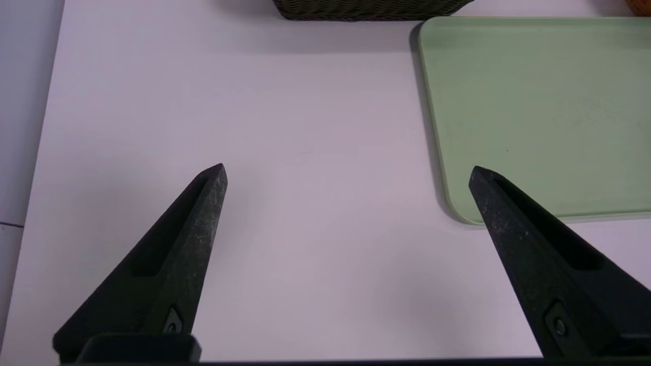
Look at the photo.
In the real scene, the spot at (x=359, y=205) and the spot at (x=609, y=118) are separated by 33.0 cm, point to point.
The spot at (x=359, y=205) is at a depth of 34.7 cm.
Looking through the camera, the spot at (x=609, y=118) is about 39.5 cm away.
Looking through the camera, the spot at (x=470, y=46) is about 41.2 cm away.
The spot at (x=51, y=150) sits 33.9 cm from the camera.
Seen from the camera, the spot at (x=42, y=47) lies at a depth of 35.6 cm.
